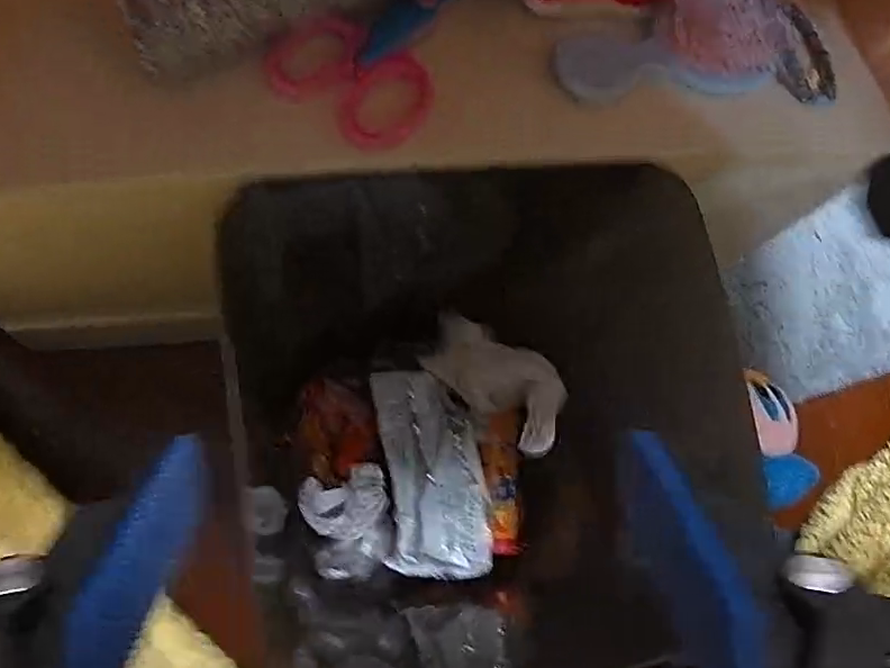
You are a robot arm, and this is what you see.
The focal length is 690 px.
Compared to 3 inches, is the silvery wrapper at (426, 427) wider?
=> Nope
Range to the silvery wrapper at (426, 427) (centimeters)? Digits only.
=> 39.9
